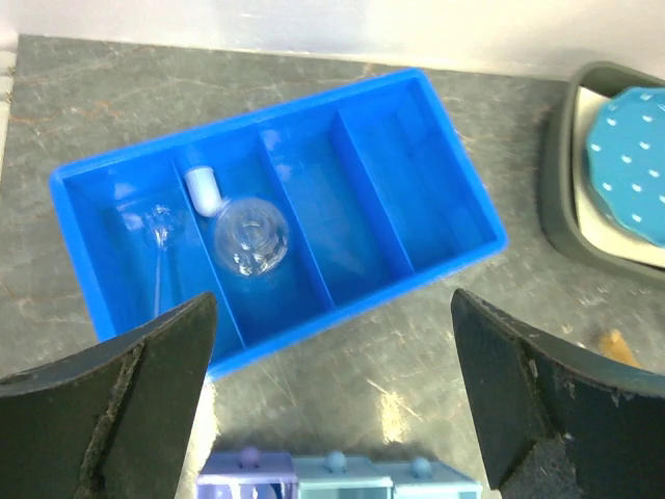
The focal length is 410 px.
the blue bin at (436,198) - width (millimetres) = 197
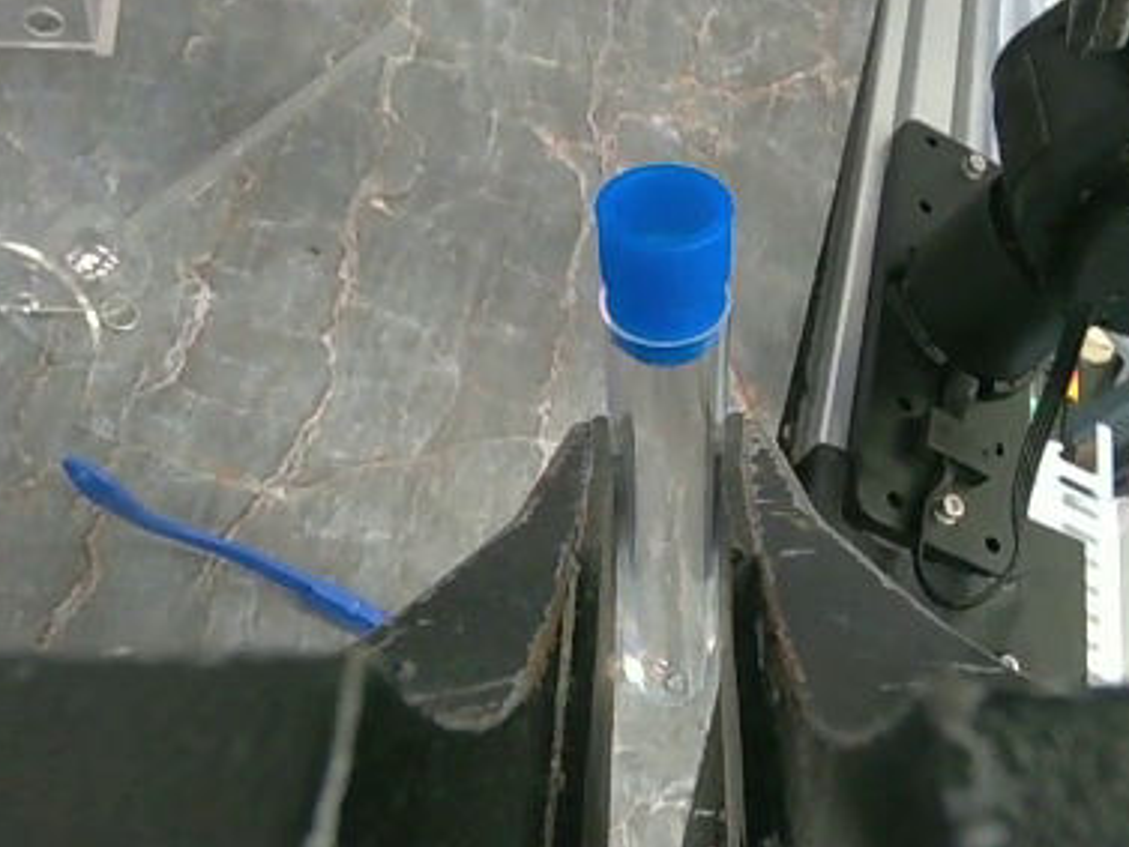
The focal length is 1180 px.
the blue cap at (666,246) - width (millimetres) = 12
